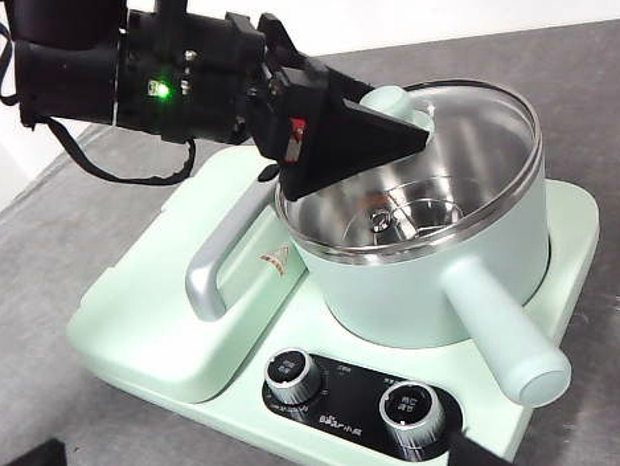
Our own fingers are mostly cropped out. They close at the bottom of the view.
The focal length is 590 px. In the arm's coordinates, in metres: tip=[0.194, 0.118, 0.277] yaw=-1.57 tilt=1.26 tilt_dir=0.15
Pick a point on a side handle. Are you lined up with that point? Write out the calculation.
Side handle: at (512, 350)
Spot straight below the gripper: below the picture
Gap right in the picture ≈ 0.068 m
Gap up in the picture ≈ 0.123 m
Picture right, in the arm's axes = (cos(yaw), sin(yaw)) = (cos(-1.57), sin(-1.57)) = (0.001, -1.000)
Picture up, in the arm's axes = (-sin(yaw), cos(yaw)) = (1.000, 0.001)
Move = gap right * picture right + gap up * picture up = 0.068 * (0.001, -1.000) + 0.123 * (1.000, 0.001) = (0.123, -0.068) m
Target = tip + move = (0.194, 0.118) + (0.123, -0.068) = (0.317, 0.050) m
Length of the move = sqrt(0.123^2 + (-0.068)^2) = 0.141 m
Lined up (within 0.02 m)? 0.141 >= 0.02, so no
